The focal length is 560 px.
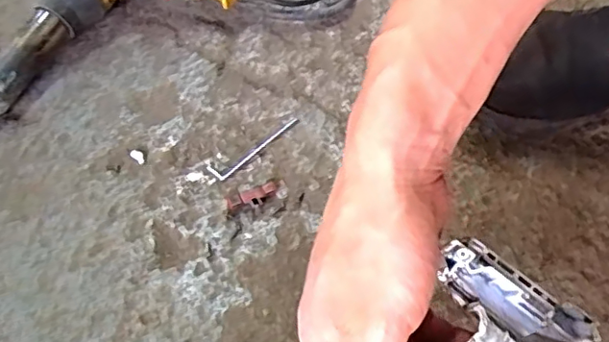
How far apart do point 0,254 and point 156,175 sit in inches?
4.97

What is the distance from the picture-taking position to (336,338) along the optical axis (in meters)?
0.255

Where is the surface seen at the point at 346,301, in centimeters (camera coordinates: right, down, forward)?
(1.8, 5.6, 24.1)

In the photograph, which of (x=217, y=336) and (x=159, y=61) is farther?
(x=159, y=61)

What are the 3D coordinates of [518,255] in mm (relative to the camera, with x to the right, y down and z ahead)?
(153, 60, 402)

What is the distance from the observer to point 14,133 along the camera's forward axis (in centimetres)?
48.3

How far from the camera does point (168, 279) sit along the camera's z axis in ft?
1.318

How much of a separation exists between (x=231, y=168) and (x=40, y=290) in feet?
0.541

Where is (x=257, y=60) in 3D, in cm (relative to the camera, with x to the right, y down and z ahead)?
(-4.3, -10.2, 51.7)

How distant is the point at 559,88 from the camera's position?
0.429 meters

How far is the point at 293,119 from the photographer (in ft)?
1.572

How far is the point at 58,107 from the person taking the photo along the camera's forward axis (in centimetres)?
49.8

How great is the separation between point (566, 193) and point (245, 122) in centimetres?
26.3

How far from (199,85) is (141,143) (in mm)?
76

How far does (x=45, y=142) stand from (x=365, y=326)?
0.354 metres

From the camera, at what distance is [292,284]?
394 mm

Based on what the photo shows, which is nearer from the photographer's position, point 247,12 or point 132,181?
point 132,181

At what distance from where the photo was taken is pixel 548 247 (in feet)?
1.330

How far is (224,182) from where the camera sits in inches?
17.56

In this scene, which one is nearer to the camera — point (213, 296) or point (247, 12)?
point (213, 296)

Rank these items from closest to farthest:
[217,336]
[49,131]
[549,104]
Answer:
1. [217,336]
2. [549,104]
3. [49,131]

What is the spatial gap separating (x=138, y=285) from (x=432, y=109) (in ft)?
0.825

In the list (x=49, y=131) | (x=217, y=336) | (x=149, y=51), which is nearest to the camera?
(x=217, y=336)
